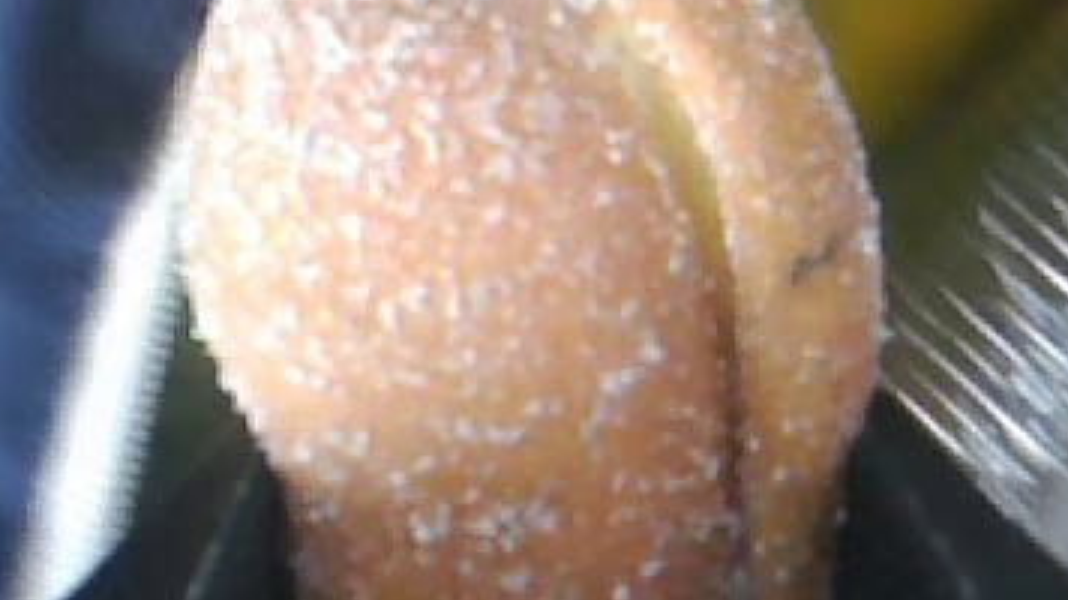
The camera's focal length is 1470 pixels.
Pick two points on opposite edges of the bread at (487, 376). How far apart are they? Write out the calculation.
Real size ≈ 4.7 cm
Edges: (232, 399), (877, 342)
Apparent size = √((877 − 232)² + (399 − 342)²) = 648 px
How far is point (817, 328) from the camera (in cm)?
10.6
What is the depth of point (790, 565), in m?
0.11
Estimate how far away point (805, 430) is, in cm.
10.6
